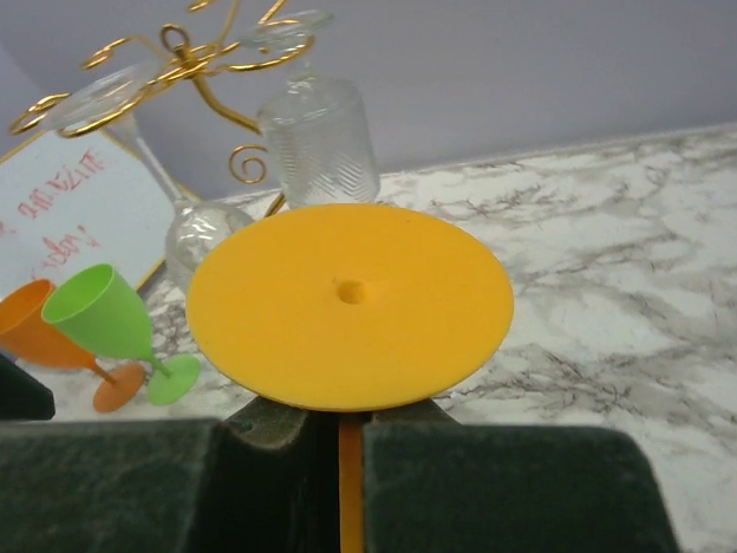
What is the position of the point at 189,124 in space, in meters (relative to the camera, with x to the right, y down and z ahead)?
(-0.315, -0.268, 0.816)

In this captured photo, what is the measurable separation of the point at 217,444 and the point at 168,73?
36.5 centimetres

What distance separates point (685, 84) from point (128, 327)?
2.368ft

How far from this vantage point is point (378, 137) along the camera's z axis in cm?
74.1

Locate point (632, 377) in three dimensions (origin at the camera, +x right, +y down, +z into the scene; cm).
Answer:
(22.5, 8.6, 38.9)

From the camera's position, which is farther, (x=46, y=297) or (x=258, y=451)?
(x=46, y=297)

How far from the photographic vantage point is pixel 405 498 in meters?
0.029

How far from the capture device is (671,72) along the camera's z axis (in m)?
0.563

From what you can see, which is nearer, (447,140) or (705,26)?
(705,26)

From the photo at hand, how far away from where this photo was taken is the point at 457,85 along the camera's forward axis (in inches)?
25.41

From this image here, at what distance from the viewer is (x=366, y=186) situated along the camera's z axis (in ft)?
1.010

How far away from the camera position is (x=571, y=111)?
0.630 m

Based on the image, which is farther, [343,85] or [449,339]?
[343,85]

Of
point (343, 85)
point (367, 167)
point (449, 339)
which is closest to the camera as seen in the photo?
point (449, 339)

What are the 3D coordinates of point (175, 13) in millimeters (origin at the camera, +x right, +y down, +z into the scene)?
(-280, -381, 667)

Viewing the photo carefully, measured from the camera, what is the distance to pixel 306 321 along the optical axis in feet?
0.312

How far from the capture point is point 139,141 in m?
0.262

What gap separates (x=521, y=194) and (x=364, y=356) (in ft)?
1.903

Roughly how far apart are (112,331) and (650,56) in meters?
0.696

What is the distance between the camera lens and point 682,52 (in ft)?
1.785

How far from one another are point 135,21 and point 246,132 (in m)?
0.222

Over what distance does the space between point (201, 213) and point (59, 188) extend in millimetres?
590

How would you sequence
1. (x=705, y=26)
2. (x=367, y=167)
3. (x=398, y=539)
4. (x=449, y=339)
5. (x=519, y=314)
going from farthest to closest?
(x=705, y=26), (x=519, y=314), (x=367, y=167), (x=449, y=339), (x=398, y=539)
